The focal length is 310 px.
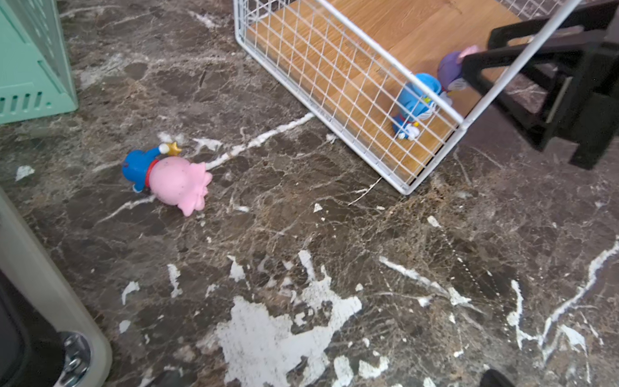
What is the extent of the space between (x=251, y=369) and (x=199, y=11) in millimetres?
286

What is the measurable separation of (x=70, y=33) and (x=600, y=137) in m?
0.38

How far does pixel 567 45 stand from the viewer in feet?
0.55

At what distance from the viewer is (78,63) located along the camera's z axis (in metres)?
0.25

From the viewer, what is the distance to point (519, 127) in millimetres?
209

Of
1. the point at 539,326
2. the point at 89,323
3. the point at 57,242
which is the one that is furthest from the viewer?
the point at 539,326

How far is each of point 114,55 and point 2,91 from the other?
0.260ft

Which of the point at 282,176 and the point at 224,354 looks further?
the point at 282,176

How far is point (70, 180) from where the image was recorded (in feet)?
0.69

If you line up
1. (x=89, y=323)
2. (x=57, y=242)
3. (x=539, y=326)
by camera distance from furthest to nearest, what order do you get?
(x=539, y=326)
(x=57, y=242)
(x=89, y=323)

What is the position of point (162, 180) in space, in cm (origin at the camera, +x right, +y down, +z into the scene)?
(-8.8, -0.7, 19.3)

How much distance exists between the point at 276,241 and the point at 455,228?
0.14 meters

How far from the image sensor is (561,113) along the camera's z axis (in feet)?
0.59

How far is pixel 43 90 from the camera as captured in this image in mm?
209

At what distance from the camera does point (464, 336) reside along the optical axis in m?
0.20

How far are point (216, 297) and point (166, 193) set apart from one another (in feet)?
0.22

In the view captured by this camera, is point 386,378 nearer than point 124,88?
Yes

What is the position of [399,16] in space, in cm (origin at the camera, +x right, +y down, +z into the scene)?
(9.5, -17.4, 32.6)

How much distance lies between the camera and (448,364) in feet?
0.64

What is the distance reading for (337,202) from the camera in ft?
0.77

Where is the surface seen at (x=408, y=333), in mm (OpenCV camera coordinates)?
(68, 90, 199)

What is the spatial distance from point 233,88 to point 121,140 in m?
0.09

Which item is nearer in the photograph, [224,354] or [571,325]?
[224,354]
